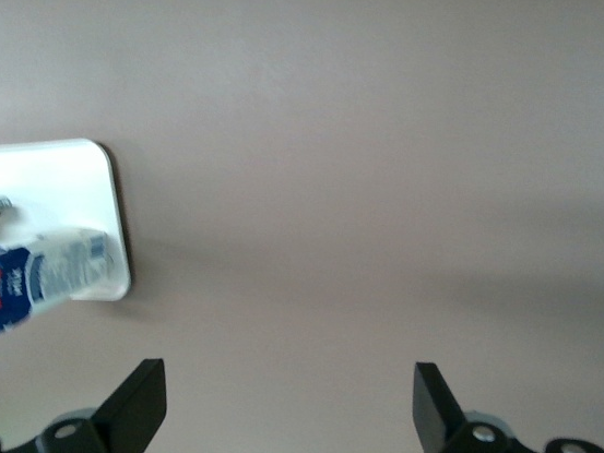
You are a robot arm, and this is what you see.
Does the spot at pixel 197,51 sit beyond the 30in mark from the camera? Answer: No.
Depth of the milk near 35,276 from the viewer? Answer: 19.9in.
distance from the spot at pixel 258,147 to the milk near 35,276? Answer: 11.8in.
